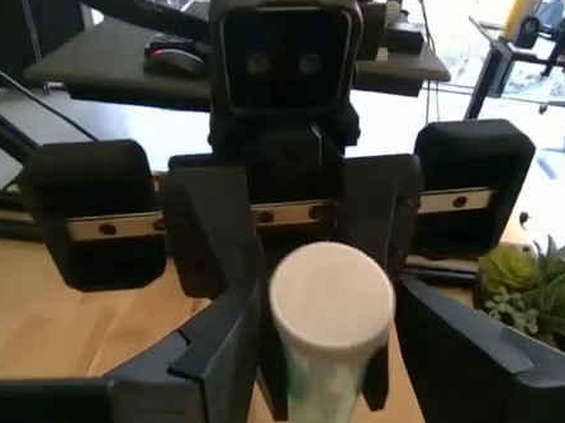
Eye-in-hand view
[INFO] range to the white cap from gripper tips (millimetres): 23
